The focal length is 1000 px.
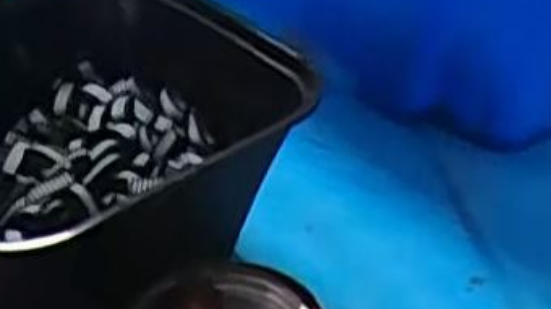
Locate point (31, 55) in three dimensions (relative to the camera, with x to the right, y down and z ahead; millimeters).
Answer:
(-131, -53, 535)

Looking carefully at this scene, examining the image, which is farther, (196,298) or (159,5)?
(159,5)

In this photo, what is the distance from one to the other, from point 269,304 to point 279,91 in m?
0.101

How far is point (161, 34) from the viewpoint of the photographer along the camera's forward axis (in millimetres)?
526

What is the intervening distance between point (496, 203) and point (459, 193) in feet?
0.068

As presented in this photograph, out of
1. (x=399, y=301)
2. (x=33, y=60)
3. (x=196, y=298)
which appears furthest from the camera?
(x=33, y=60)

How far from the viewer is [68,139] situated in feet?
1.628

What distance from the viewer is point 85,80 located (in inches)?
20.82

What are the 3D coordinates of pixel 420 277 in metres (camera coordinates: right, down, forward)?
(0.071, 0.060, 0.494)

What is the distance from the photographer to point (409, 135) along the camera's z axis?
59.7 centimetres

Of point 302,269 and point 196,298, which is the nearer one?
point 196,298

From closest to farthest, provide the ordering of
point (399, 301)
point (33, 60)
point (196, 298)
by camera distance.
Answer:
point (196, 298) → point (399, 301) → point (33, 60)

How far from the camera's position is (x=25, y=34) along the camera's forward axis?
20.99 inches

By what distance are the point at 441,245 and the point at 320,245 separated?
0.201 feet

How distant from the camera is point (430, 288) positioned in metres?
0.488

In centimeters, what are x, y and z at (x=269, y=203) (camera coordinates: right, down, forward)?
(-0.3, 2.6, 53.0)

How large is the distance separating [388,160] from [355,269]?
0.091 meters

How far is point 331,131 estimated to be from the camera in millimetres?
600

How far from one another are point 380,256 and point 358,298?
3.2 cm

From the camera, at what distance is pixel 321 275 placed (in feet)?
1.633

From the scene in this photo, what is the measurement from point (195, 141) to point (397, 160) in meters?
0.126

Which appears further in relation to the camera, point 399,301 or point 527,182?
point 527,182

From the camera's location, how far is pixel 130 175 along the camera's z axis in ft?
1.547
